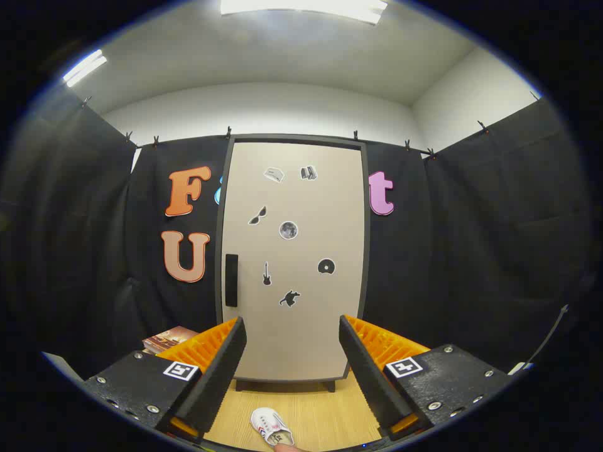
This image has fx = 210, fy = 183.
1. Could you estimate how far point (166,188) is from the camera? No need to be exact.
Seen from the camera, point (166,188) lies at a depth of 39 in.
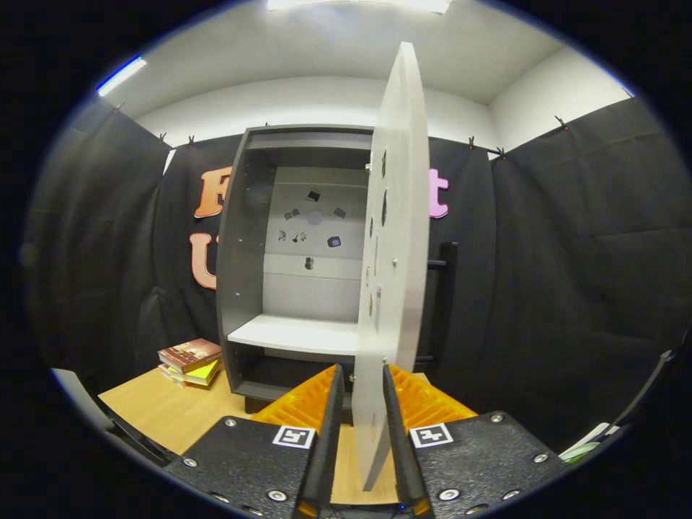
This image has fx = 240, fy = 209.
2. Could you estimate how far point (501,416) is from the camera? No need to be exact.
Seen from the camera, point (501,416) lies at a depth of 2 in.
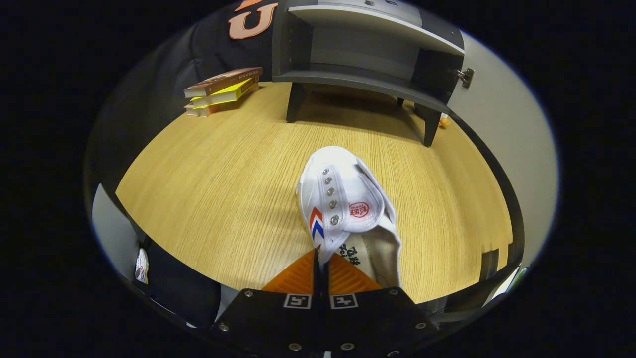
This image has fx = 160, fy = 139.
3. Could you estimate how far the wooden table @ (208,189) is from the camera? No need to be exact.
Seen from the camera, the wooden table @ (208,189) lies at a depth of 8 in.
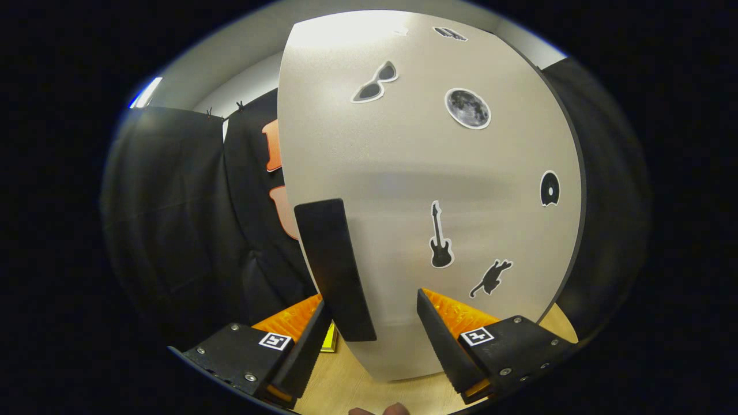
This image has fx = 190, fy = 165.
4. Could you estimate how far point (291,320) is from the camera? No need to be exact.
Seen from the camera, point (291,320) lies at a depth of 4 in.
